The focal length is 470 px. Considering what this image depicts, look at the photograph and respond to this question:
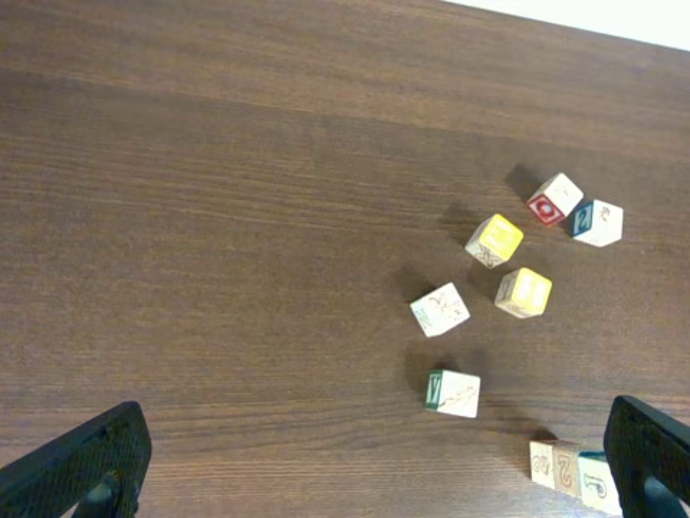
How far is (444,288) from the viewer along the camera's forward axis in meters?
0.357

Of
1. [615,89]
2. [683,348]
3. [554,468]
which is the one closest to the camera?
[554,468]

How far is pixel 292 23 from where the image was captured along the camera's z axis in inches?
16.93

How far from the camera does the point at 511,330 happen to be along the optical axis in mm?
390

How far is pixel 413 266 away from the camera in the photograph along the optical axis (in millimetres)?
390

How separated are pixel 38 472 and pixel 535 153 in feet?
1.496

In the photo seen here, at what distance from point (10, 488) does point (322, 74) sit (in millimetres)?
408

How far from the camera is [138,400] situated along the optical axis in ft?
1.090

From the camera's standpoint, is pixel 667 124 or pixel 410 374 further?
pixel 667 124

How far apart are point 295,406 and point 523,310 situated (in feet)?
0.639

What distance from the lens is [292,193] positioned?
38.9cm

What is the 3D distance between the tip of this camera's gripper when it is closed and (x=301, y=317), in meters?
0.272

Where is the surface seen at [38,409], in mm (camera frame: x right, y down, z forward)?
(-202, 99, 321)

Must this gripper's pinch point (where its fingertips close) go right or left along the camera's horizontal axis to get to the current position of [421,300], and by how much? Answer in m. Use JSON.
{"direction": "right", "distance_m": 0.052}

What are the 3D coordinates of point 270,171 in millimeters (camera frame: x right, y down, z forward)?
(-60, -72, 391)

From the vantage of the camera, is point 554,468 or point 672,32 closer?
point 554,468

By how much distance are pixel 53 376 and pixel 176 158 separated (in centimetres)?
17.8

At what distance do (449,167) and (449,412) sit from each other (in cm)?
21.4

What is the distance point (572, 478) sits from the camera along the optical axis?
31.0 cm

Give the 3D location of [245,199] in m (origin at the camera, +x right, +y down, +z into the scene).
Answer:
(-0.079, -0.048, 0.381)

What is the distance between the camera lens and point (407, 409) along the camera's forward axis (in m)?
0.359

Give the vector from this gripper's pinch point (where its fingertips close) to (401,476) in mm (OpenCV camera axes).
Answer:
(36, 129, 251)

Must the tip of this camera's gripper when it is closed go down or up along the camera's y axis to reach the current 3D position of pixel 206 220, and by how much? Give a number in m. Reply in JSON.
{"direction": "up", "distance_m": 0.064}

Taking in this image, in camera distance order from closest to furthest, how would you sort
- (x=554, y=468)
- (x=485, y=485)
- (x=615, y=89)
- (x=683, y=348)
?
(x=554, y=468), (x=485, y=485), (x=683, y=348), (x=615, y=89)

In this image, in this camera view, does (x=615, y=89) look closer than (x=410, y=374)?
No

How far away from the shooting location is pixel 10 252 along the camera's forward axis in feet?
1.127

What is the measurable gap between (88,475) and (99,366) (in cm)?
28.7
